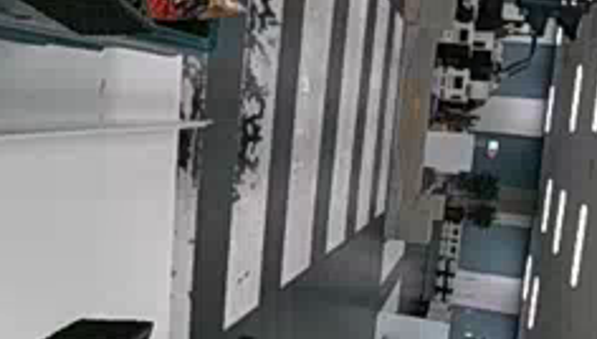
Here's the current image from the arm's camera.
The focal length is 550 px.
Taking 58 feet as the threshold, is point column 484, row 289 beyond it from the camera?
No
Is point column 241, row 102 less than 6 feet from the camera?
No
If you measured from the camera, would point column 312, row 13 or point column 274, row 16 be closer?
The nearer one is point column 274, row 16.
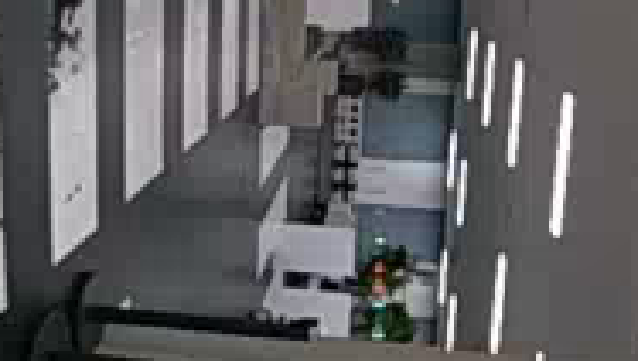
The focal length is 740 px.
Taking 20 feet as the threshold, is point column 271, row 260 beyond it from the camera?
Yes
Is point column 90, row 137 less than 4 feet from the camera?
No
If you measured from the camera, would point column 428, row 233 or point column 216, row 18 be closer?
The nearer one is point column 216, row 18.
